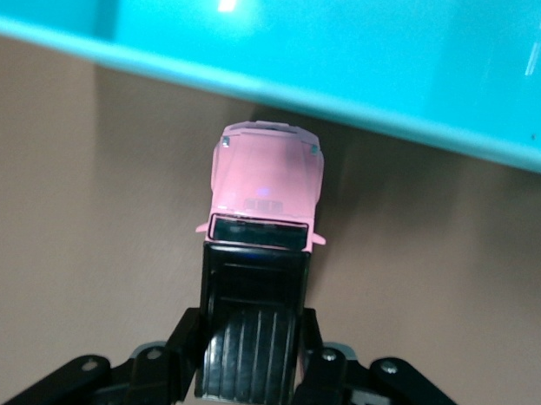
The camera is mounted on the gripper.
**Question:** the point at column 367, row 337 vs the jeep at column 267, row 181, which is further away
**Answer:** the point at column 367, row 337

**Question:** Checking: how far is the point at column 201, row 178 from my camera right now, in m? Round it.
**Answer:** 0.18 m

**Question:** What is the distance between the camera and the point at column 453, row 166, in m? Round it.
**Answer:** 0.18 m

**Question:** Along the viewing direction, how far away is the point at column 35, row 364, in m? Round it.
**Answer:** 0.21 m

